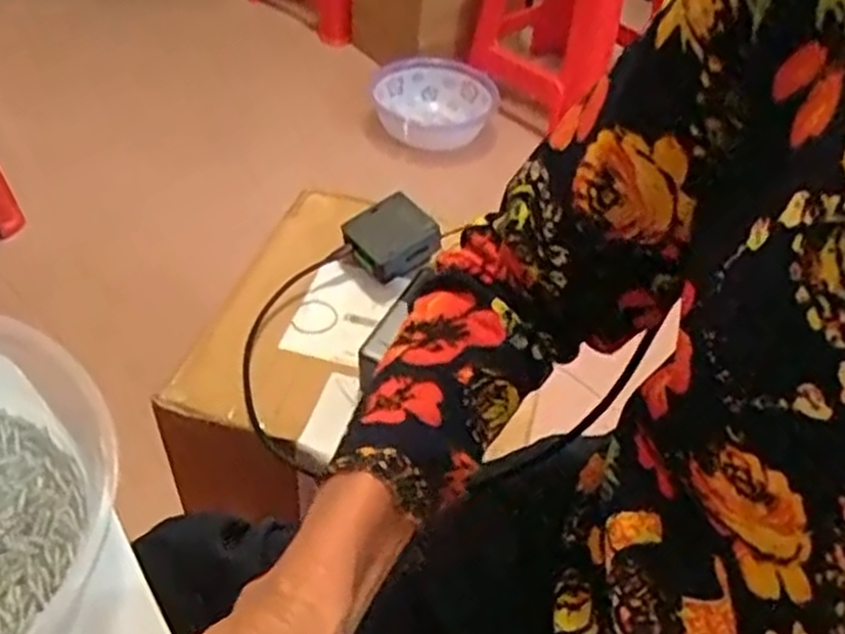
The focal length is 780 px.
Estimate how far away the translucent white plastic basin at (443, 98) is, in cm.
183.0
